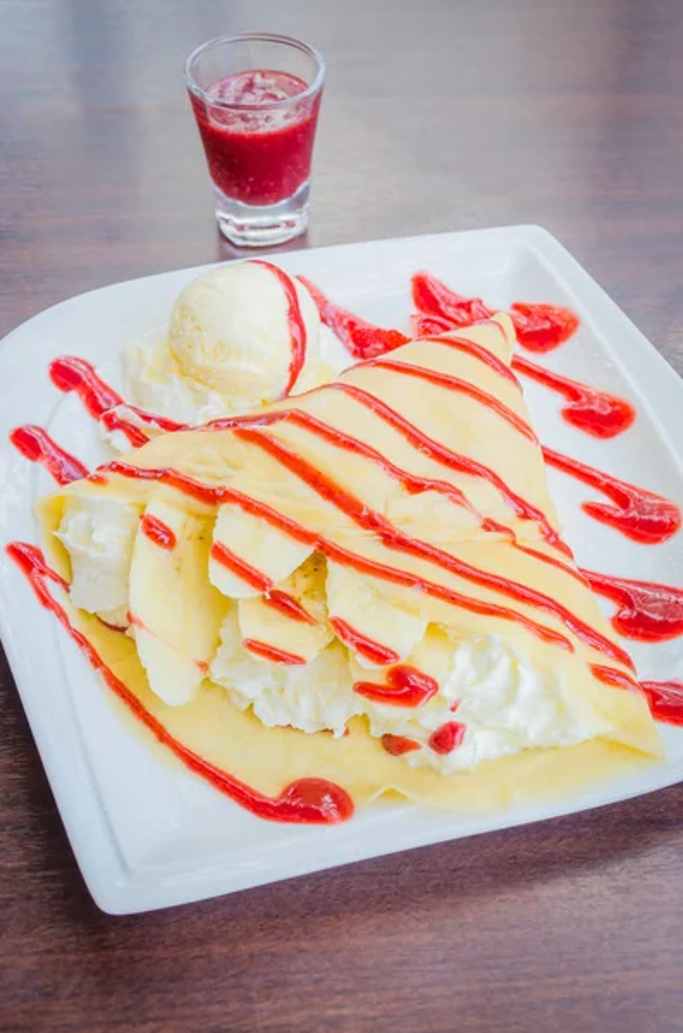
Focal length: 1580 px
In this photo, of the shot glass and the banana slice at pixel [174, 603], the more distant one is the shot glass.
Measured from the camera, the ice cream scoop with sauce at pixel [233, 346] is 49 centimeters away.
The camera sees the crepe at a depth of 41 centimeters.
The depth of the surface at [510, 109] is 67 centimeters.
Of the surface at [391, 12] and the surface at [19, 377], the one nearer the lens is the surface at [19, 377].
